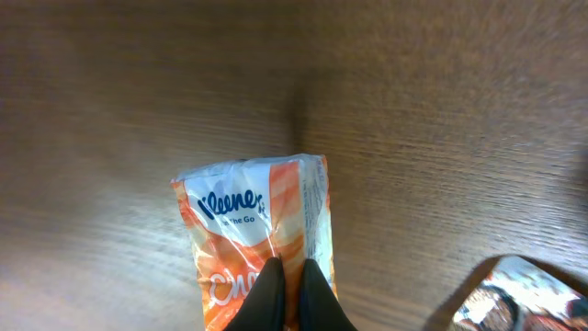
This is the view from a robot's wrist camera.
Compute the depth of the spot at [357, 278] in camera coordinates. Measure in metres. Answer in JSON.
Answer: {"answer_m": 0.14}
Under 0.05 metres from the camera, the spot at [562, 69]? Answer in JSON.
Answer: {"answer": false}
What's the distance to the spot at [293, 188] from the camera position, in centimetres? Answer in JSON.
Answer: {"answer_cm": 9}
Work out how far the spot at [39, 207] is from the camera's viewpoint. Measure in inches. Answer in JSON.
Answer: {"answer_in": 9}
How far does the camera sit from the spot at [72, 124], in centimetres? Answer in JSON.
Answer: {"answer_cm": 18}
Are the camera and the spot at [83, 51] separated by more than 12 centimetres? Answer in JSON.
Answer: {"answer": true}
